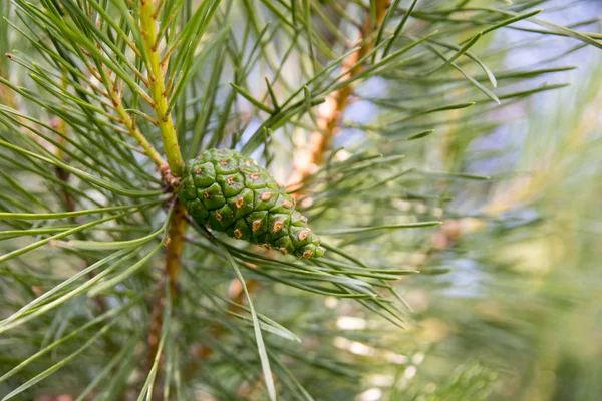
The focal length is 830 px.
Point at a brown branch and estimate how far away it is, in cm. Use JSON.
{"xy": [169, 276], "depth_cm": 27.4}
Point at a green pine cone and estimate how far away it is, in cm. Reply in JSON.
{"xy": [245, 203], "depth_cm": 22.5}
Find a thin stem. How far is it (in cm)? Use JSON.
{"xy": [134, 128], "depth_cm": 23.3}
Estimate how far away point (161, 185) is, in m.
0.248
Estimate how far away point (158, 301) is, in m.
0.291
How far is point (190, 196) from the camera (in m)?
0.230
